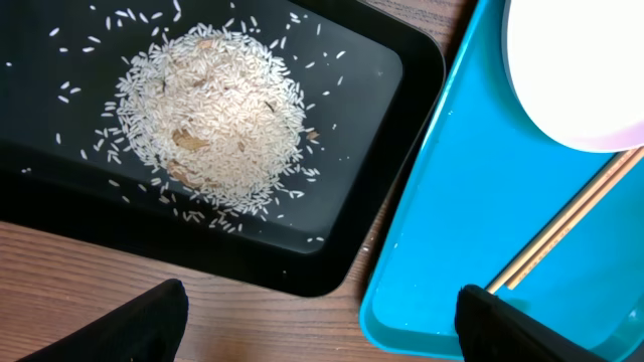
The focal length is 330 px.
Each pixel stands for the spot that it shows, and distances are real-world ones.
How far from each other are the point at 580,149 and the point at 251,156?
9.23 inches

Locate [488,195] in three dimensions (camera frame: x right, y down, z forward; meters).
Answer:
(0.133, 0.011, 0.262)

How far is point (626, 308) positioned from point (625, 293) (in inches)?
0.84

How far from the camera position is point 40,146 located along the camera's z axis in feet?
0.691

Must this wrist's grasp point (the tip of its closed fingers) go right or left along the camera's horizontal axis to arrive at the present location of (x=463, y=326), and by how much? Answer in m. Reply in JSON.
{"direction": "right", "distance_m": 0.040}

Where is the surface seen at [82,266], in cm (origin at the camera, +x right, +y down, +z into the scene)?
(-18.5, 6.5, 24.8)

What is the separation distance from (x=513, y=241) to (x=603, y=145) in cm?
9.9

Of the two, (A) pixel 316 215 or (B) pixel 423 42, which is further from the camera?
(A) pixel 316 215

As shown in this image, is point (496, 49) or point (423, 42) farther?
point (496, 49)

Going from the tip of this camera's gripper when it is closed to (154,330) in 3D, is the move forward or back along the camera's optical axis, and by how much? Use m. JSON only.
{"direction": "back", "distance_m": 0.018}

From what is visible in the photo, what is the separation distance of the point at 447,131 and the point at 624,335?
31.1 cm

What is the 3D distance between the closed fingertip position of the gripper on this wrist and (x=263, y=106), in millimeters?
145

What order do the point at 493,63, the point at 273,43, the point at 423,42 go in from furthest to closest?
the point at 493,63
the point at 273,43
the point at 423,42

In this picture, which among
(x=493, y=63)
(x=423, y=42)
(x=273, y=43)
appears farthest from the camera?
(x=493, y=63)

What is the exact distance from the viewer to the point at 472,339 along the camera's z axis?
86 mm

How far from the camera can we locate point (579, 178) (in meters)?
0.265

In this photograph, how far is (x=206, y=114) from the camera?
203mm

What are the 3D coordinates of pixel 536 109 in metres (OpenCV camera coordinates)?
(0.150, -0.051, 0.228)

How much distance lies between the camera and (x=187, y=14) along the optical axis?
192mm

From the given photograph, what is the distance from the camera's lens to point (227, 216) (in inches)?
9.58

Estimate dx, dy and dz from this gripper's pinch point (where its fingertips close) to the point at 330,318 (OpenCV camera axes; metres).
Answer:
(0.007, 0.090, 0.199)

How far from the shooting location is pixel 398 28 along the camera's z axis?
18.0 cm

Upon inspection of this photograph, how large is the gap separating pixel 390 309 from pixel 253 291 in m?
0.124

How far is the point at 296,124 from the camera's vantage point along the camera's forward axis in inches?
8.74

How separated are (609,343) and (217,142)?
439mm

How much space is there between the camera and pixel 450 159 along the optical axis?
246 mm

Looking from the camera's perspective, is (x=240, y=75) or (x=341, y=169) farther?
(x=341, y=169)
